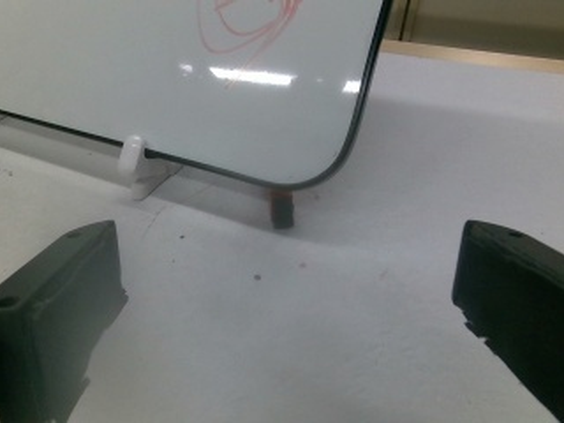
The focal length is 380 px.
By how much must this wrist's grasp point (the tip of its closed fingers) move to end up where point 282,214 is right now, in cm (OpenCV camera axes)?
(0.0, -0.5, 7.9)

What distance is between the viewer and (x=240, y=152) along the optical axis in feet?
0.61

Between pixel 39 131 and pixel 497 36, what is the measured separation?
136.5 cm

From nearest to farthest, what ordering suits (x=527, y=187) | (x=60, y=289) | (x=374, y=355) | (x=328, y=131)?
(x=60, y=289)
(x=374, y=355)
(x=328, y=131)
(x=527, y=187)

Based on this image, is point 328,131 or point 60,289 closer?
point 60,289

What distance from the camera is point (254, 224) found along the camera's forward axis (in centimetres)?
19.7

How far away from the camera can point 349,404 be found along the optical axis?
13.3 centimetres

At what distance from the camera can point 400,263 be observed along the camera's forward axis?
179 mm

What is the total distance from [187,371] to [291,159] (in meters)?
0.10

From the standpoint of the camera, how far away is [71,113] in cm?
21.6

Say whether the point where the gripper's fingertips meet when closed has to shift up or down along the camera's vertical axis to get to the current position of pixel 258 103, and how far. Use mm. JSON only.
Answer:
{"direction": "up", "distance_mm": 58}

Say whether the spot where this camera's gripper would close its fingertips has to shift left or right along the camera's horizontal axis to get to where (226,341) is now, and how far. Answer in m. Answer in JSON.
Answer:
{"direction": "left", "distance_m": 0.022}

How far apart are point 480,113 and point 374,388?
22.5 cm

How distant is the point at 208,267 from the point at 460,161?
0.17 metres

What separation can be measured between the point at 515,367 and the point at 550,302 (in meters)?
0.02

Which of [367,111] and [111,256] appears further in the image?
[367,111]

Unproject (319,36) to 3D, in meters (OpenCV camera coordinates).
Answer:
(0.017, -0.079, 0.174)

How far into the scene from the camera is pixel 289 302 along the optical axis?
0.16m

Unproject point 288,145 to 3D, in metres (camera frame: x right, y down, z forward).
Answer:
(0.003, -0.031, 0.179)

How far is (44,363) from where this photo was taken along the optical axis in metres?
0.06

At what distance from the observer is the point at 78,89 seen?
21.4 centimetres

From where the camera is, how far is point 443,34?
123.1cm

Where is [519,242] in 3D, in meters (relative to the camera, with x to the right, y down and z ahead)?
(0.050, 0.006, 0.084)

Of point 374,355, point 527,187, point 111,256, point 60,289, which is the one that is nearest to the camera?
point 60,289

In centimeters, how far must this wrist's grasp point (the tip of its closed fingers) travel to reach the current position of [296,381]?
6.0

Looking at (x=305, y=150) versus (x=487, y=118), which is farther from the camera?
(x=487, y=118)

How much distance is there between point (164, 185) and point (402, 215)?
133 millimetres
